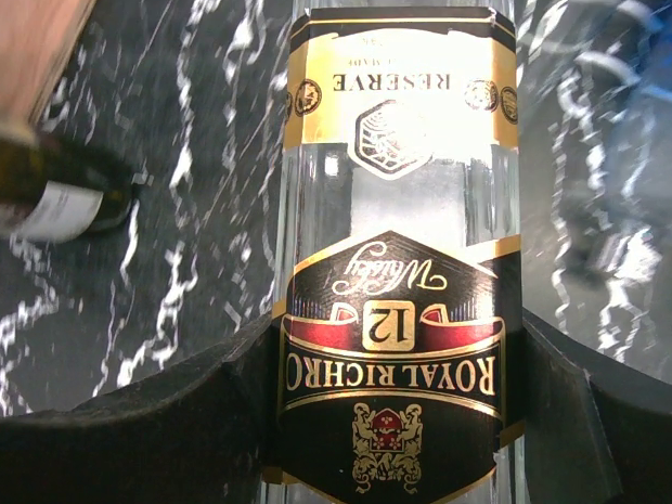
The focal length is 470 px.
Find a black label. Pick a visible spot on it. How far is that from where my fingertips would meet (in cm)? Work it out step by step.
Where the fingertips would meet: pixel (399, 315), depth ≈ 14.9 cm
Black label: pixel (399, 314), depth ≈ 10.7 cm
Forward = object depth − fingertip depth = 10.7 − 14.9 = -4.2 cm
Right of the fingertips ≈ 0.1 cm
Down from the fingertips ≈ -0.6 cm
Total distance = √(forward² + right² + down²) = √((-4.2)² + 0.1² + (-0.6)²) = 4.2 cm
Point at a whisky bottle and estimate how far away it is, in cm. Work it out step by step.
Position in the image: (35, 188)
Edges: (6, 235), (43, 134)
Span in pixels = √((43 − 6)² + (235 − 134)²) = 108 px
Physical span ≈ 6.3 cm
Distance = focal length × physical span ÷ span in pixels = 470 × 6.3 ÷ 108 = 27.4 cm
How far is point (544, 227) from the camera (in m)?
0.322
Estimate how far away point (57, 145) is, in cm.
28.9
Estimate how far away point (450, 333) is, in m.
0.107
